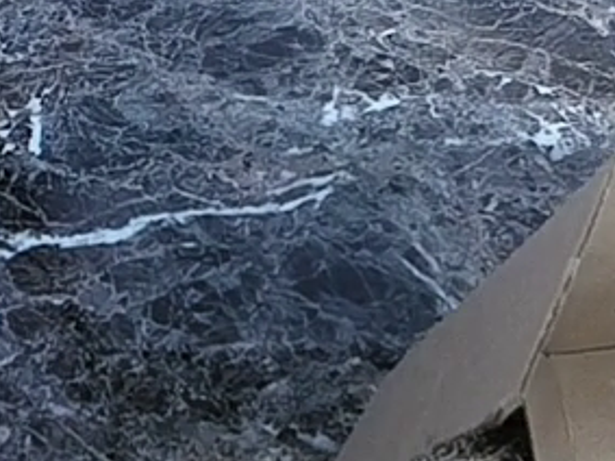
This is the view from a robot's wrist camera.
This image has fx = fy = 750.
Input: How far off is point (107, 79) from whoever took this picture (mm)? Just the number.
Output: 376
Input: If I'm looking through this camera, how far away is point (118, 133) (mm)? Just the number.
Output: 356
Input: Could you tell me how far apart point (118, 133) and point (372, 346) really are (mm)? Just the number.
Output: 161
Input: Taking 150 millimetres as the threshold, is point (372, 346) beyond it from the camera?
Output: Yes
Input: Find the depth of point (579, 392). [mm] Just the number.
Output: 301
